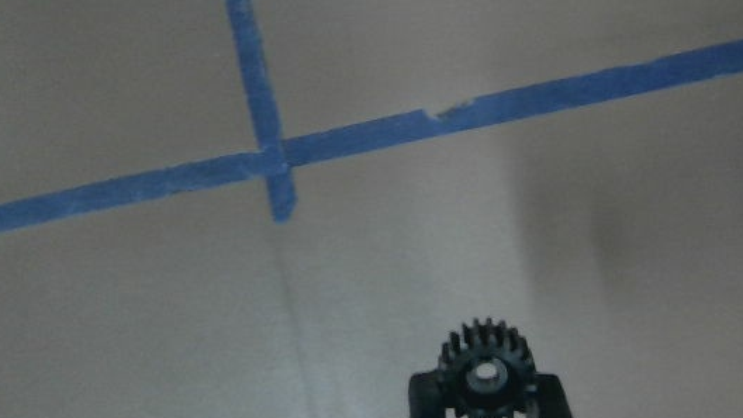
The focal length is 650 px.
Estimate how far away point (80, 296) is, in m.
0.239
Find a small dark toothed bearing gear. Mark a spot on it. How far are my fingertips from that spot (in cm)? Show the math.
Where the fingertips would meet: at (484, 415), depth ≈ 16.0 cm
Small dark toothed bearing gear: at (487, 370), depth ≈ 16.0 cm
Forward = object depth − fingertip depth = 16.0 − 16.0 = 0.0 cm
Right of the fingertips ≈ 0.1 cm
Down from the fingertips ≈ -1.1 cm
Total distance = √(forward² + right² + down²) = √(0.0² + 0.1² + (-1.1)²) = 1.1 cm
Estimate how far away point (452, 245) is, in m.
0.219
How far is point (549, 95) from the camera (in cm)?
21.2
